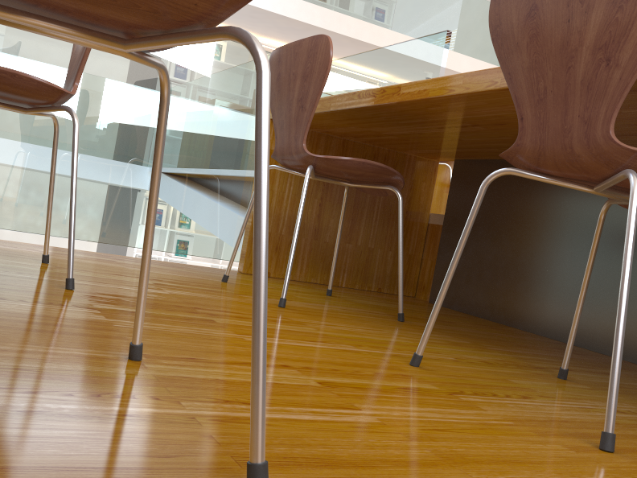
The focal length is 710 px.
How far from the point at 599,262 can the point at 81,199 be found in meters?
1.59

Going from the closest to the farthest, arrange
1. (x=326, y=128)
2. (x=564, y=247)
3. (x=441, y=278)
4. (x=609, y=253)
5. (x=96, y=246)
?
1. (x=609, y=253)
2. (x=564, y=247)
3. (x=326, y=128)
4. (x=441, y=278)
5. (x=96, y=246)

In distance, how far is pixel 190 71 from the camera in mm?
2407

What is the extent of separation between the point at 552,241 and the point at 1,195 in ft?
5.59

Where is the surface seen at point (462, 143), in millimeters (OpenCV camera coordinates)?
(462, -308, 2313)

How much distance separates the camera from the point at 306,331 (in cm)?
143

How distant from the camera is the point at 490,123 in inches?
74.1

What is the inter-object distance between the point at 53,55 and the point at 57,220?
1.67ft

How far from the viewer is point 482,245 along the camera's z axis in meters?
2.53

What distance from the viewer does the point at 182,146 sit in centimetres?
242

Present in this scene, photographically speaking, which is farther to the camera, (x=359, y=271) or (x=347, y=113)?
(x=359, y=271)

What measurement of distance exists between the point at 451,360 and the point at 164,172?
4.40 feet

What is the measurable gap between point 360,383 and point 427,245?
1.89 metres

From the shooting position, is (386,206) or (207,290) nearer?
(207,290)

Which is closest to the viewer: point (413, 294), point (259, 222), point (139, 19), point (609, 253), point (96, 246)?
point (259, 222)

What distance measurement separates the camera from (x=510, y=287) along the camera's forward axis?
2.39 m

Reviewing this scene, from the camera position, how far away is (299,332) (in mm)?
1402

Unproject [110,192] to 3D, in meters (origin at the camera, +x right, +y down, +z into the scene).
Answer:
(-0.68, -0.15, 2.31)

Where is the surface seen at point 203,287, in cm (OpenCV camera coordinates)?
(-30, 13, 187)

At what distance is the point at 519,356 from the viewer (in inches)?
65.0

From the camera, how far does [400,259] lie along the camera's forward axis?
6.36 ft

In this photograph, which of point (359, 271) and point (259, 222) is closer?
point (259, 222)

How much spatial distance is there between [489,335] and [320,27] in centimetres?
627
